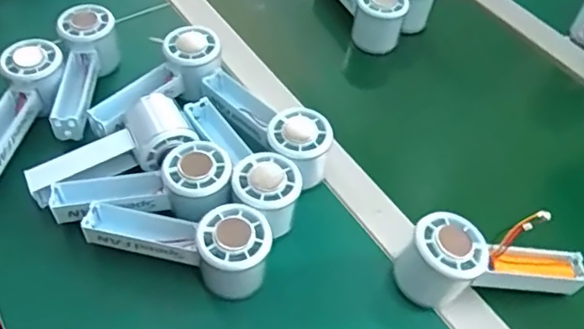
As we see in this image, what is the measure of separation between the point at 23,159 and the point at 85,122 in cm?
6.7

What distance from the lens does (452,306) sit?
0.470m

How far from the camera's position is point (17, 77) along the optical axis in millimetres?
530

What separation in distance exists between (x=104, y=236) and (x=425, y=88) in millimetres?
1039

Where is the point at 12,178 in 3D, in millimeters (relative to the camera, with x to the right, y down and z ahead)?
(-254, 13, 511)

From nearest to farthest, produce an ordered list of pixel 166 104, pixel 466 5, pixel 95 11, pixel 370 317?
pixel 370 317 → pixel 166 104 → pixel 95 11 → pixel 466 5

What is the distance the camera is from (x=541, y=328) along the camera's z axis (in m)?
1.269

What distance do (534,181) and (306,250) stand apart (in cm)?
107.1

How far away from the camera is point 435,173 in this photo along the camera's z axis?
1.479 m

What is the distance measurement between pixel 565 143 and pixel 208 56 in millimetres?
1025

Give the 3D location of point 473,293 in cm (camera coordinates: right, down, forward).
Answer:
(14.4, 10.3, 46.8)

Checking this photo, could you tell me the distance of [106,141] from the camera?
0.519m

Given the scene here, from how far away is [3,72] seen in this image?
533 millimetres

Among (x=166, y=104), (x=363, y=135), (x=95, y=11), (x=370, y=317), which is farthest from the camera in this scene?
(x=363, y=135)

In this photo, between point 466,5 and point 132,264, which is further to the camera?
point 466,5

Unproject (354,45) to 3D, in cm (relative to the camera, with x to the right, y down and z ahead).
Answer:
(7.6, -14.4, 69.4)

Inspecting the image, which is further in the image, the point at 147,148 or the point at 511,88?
the point at 511,88

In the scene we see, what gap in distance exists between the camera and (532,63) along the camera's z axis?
1244 millimetres

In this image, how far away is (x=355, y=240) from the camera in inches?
20.09

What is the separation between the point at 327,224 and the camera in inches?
20.39

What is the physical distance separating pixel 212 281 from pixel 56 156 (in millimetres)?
185

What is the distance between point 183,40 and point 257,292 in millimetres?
270

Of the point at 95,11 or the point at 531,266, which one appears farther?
the point at 95,11
